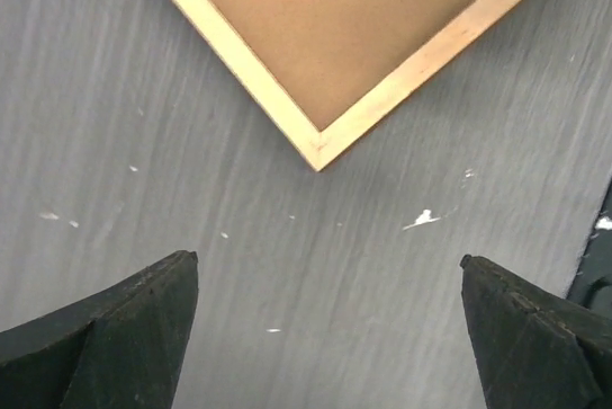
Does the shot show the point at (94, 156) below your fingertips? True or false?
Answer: False
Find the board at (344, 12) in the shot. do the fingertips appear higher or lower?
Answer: Lower
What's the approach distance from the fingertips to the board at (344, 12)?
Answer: Around 19.1 cm
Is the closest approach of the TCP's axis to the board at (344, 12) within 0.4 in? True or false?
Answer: False
